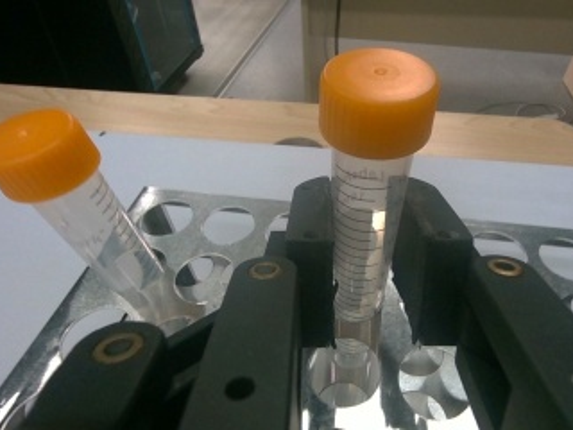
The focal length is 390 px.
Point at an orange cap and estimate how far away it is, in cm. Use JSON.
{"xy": [34, 153], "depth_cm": 8.0}
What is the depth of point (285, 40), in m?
2.24
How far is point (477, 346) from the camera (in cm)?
7.3
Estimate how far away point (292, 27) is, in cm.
238.0
